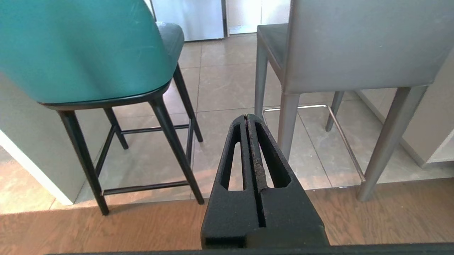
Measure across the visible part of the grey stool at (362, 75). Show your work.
Real size ≈ 54.3 cm
Edges: (270, 24), (417, 106)
Size in the image = √((417 − 270)² + (106 − 24)²) = 168 px
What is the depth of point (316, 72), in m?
0.546
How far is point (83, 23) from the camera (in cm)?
42.7
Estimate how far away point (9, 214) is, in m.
0.968
